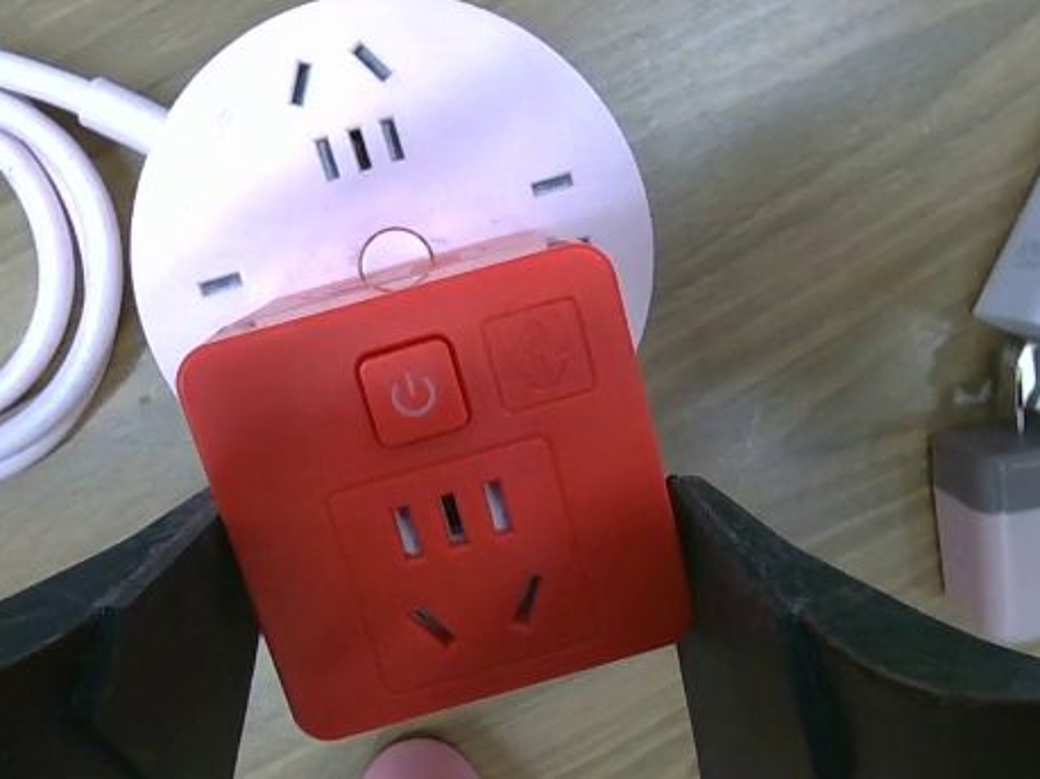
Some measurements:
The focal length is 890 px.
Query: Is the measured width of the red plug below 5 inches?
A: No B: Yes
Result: B
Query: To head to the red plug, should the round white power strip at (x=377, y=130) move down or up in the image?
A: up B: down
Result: B
